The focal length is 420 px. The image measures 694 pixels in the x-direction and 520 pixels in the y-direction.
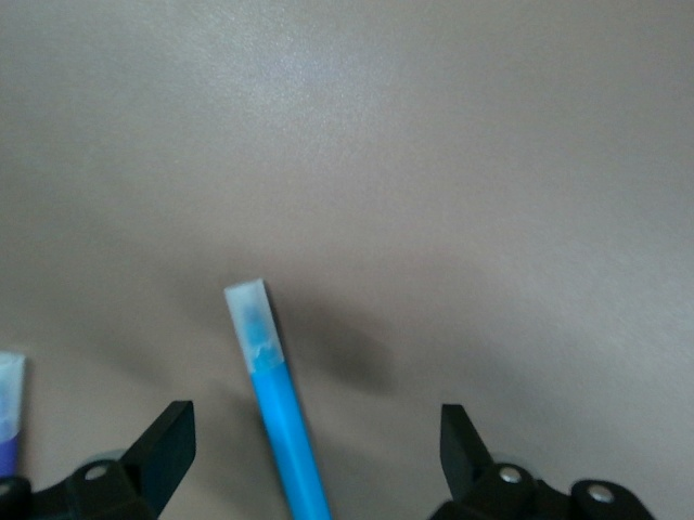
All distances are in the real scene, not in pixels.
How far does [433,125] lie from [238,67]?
7.8 cm

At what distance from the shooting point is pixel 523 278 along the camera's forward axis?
171mm

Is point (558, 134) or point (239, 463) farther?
point (239, 463)

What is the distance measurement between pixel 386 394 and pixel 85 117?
0.545 ft

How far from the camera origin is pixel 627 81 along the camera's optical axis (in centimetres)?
16.0

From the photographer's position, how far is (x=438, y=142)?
164 mm

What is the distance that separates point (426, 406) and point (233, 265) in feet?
0.33

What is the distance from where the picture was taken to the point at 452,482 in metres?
0.13

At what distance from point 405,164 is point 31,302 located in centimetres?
16.5

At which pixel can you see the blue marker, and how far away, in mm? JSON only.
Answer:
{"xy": [284, 418], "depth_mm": 171}

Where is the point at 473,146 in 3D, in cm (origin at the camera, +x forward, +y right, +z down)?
(16.4, 4.8, -4.5)

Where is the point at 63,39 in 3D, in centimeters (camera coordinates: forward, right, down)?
(16.0, -11.0, -8.5)

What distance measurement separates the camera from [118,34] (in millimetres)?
159

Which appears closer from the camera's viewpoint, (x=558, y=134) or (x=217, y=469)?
(x=558, y=134)

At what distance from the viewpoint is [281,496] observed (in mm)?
187

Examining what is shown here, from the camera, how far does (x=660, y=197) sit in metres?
0.17

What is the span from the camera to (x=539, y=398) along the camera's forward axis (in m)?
0.18
